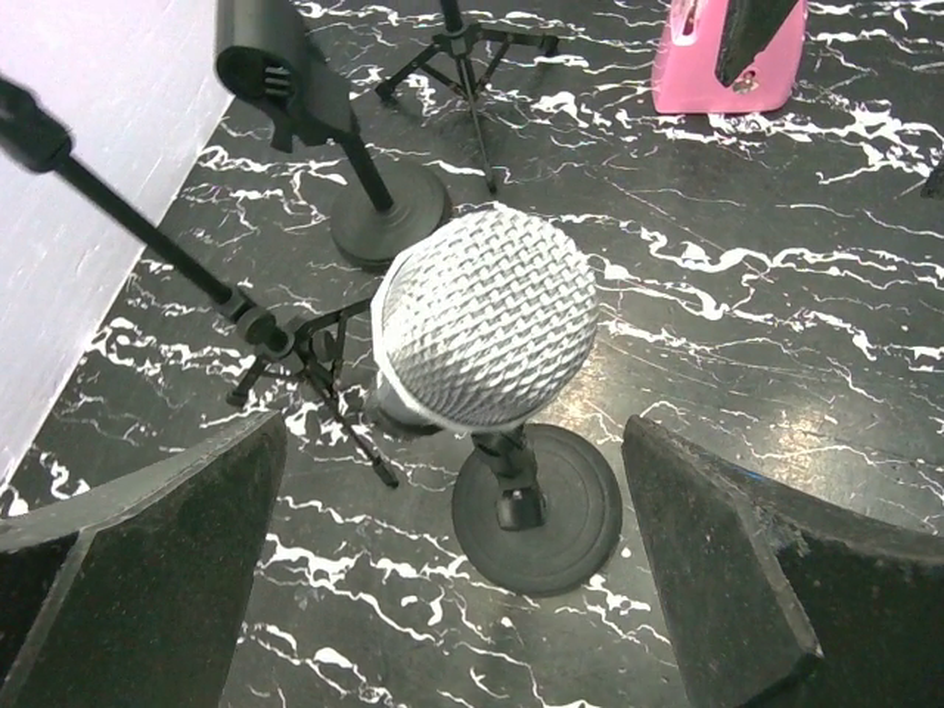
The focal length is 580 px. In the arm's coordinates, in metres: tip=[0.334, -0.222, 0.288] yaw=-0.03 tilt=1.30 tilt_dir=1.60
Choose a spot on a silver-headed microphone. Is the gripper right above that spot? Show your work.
Silver-headed microphone: pixel (483, 310)
Going straight down, the gripper lands at: (453, 429)
Error right in the picture ≈ 0.016 m
Error up in the picture ≈ 0.009 m
Picture right, in the arm's axes = (cos(yaw), sin(yaw)) = (cos(-0.03), sin(-0.03)) = (1.000, -0.030)
Picture up, in the arm's axes = (-sin(yaw), cos(yaw)) = (0.030, 1.000)
Move = error right × picture right + error up × picture up = 0.016 × (1.000, -0.030) + 0.009 × (0.030, 1.000) = (0.016, 0.009) m
Goal = tip + move = (0.334, -0.222) + (0.016, 0.009) = (0.350, -0.213) m
Length of the move = √(0.016² + 0.009²) = 0.018 m
Lined up (within 0.02 m)? 0.018 < 0.02, so yes
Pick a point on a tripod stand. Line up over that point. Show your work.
Tripod stand: pixel (460, 37)
Going straight down, the gripper lands at: (453, 429)
Error right in the picture ≈ -0.037 m
Error up in the picture ≈ 0.389 m
Picture right, in the arm's axes = (cos(yaw), sin(yaw)) = (cos(-0.03), sin(-0.03)) = (1.000, -0.030)
Picture up, in the arm's axes = (-sin(yaw), cos(yaw)) = (0.030, 1.000)
Move = error right × picture right + error up × picture up = -0.037 × (1.000, -0.030) + 0.389 × (0.030, 1.000) = (-0.025, 0.390) m
Goal = tip + move = (0.334, -0.222) + (-0.025, 0.390) = (0.309, 0.168) m
Length of the move = √((-0.025)² + 0.390²) = 0.391 m
Lined up already (within 0.02 m)? 0.391 ≥ 0.02, so no
